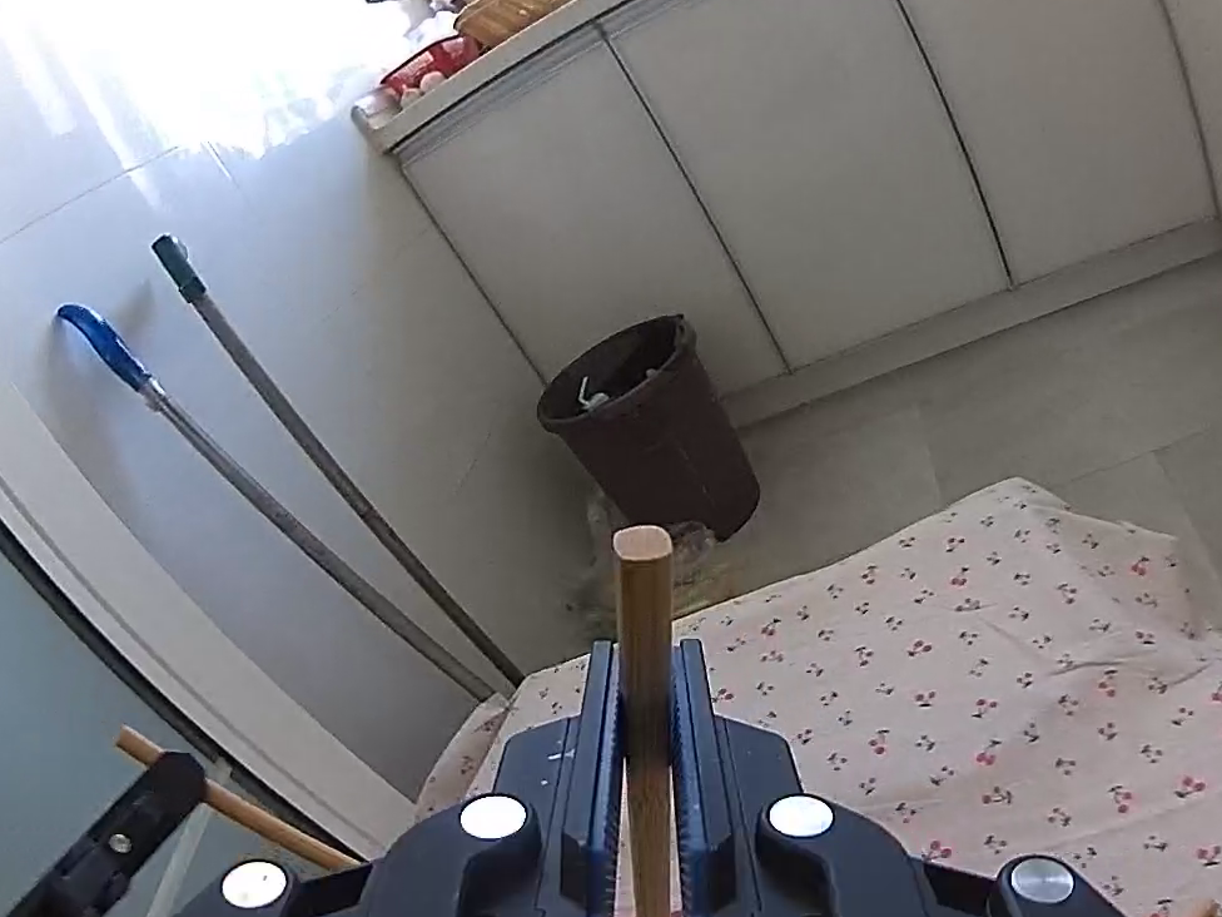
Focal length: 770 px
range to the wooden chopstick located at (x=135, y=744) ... 14.9 cm
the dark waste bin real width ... 21.5 cm
